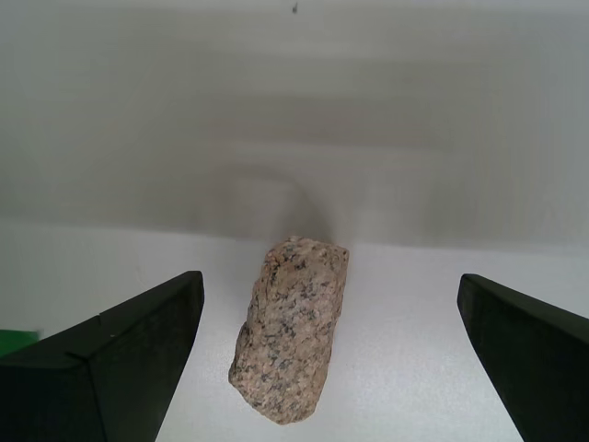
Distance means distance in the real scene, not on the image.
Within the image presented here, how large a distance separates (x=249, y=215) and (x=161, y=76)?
0.058 m

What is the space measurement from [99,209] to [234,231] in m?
0.052

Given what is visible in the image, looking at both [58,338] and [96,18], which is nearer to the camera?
[58,338]

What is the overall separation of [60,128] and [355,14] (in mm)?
114

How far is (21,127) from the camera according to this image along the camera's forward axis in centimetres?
13.2

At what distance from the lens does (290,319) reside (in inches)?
3.99

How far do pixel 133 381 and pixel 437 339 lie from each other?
10.9cm

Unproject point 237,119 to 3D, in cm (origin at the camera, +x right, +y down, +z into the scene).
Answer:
(-2.3, -3.7, 12.7)

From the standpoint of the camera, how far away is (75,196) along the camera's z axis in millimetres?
136

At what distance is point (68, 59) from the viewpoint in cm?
12.7

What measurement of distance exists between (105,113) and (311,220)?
8.5 cm

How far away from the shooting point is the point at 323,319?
10.8 centimetres

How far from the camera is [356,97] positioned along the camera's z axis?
12.4cm

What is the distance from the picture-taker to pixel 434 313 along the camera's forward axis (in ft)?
0.446

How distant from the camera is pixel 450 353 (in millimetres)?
138

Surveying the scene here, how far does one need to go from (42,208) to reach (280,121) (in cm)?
9.8

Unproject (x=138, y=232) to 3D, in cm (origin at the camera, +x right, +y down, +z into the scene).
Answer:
(-6.2, 0.3, 13.7)

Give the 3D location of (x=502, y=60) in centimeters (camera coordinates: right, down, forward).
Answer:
(6.7, -5.5, 11.9)

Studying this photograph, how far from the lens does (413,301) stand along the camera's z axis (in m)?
0.135

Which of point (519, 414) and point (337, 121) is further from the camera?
point (337, 121)

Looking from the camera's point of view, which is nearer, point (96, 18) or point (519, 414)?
point (519, 414)
